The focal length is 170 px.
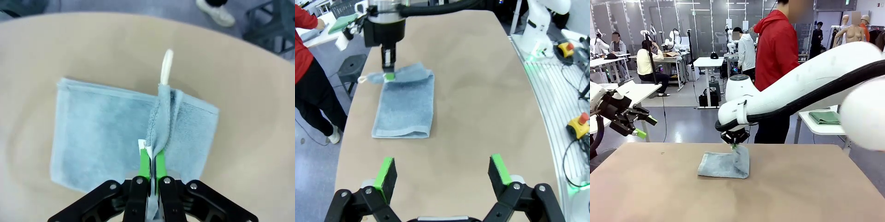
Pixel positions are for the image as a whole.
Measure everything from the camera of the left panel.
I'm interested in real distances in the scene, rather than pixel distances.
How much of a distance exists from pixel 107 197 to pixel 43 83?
0.221 metres

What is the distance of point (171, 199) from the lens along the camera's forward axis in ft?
0.274

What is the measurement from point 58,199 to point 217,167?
298 millimetres

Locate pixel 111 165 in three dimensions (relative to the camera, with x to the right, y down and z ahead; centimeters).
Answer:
(-5.6, 7.8, 24.4)

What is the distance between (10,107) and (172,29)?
308 millimetres

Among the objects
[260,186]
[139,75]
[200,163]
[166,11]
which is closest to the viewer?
[200,163]

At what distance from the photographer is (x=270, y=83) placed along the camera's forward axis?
0.700 ft

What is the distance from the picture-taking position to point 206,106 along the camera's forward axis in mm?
190

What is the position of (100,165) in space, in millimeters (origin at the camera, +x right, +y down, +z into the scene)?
(-73, 78, 245)

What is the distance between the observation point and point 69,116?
0.767 ft

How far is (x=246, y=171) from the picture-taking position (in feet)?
0.784

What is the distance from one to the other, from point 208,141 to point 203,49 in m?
0.123

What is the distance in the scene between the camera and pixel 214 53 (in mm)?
211

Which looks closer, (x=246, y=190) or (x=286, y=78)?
(x=286, y=78)

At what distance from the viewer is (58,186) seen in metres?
0.260

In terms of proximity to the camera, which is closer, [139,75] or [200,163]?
[200,163]

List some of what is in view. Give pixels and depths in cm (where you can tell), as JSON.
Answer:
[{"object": "white loop tag", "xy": [166, 65]}, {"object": "towel", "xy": [92, 134], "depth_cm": 23.6}]

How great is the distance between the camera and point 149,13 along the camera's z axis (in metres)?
1.007
